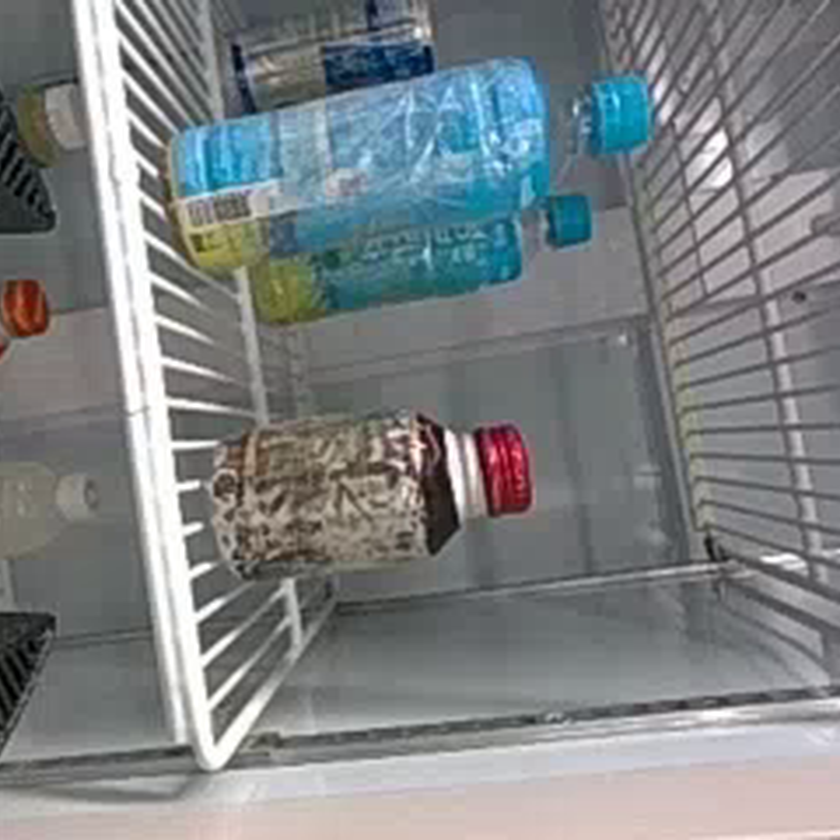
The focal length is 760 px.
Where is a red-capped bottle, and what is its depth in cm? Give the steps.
Pixel: (351, 495)
Opposite edges: (216, 506), (529, 475)
Size in pixels = √((529 − 216)² + (506 − 475)²) = 315 px
Real size ≈ 12.9 cm
Distance = focal length × real size ÷ size in pixels = 760 × 12.9 ÷ 315 = 31.1 cm
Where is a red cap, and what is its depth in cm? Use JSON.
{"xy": [498, 439], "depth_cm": 31.6}
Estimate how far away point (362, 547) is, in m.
0.311
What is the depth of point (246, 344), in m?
0.445
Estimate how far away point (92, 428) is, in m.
0.640
